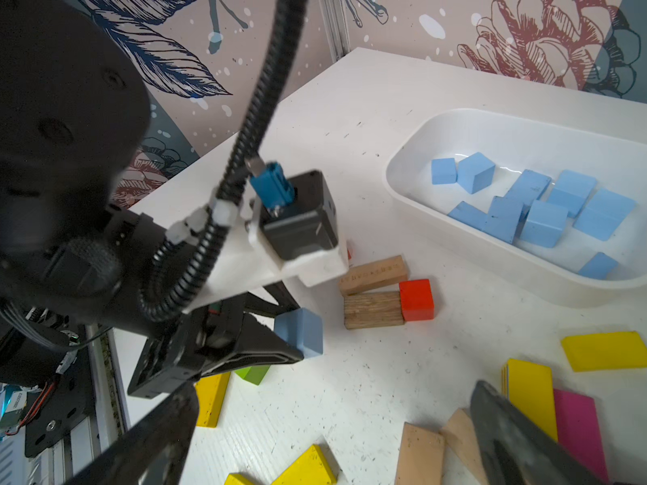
Checking the surface at x=491, y=93 against the white bin seen at x=411, y=159, the farther from the camera turns out to be the surface at x=491, y=93.
The estimated depth of the surface at x=447, y=355 from the camera is 10 in.
Measured from the camera, the surface at x=464, y=24 is 19 in away.
Of the pair the surface at x=111, y=272 and the surface at x=532, y=330, the one farther out is the surface at x=532, y=330.
